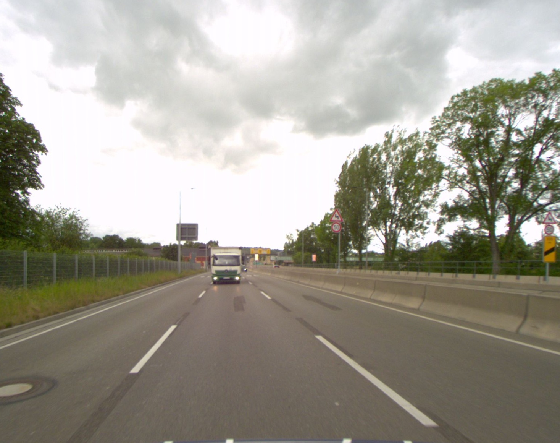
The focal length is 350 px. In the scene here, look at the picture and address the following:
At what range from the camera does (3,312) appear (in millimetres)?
8403

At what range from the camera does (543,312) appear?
719cm

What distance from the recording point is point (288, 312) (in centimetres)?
1141

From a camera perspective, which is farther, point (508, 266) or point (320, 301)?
point (508, 266)

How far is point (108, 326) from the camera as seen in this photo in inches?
355

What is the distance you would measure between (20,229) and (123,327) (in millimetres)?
15147

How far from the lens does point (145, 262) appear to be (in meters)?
32.7

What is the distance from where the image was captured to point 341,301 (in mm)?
14311

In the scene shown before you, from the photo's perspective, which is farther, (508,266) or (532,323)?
(508,266)

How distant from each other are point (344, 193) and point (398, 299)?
41726mm

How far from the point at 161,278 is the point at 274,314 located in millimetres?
20024

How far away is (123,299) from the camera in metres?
15.9

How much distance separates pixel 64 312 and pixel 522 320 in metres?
12.3

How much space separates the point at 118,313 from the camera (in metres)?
11.3

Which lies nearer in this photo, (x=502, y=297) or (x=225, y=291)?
(x=502, y=297)

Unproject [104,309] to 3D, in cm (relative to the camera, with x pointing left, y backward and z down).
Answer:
(691, -1247, 344)

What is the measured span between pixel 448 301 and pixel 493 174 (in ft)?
91.8

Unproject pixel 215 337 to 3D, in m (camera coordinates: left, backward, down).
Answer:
(1.52, -7.56, 2.66)

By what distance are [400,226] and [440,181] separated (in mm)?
12882

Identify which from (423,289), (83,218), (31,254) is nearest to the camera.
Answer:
(423,289)

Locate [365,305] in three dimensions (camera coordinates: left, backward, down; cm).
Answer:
(-295, -1279, 308)

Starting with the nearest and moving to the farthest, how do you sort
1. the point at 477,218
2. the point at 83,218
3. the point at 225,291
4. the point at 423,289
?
the point at 423,289 → the point at 225,291 → the point at 477,218 → the point at 83,218

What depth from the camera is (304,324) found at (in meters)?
9.05
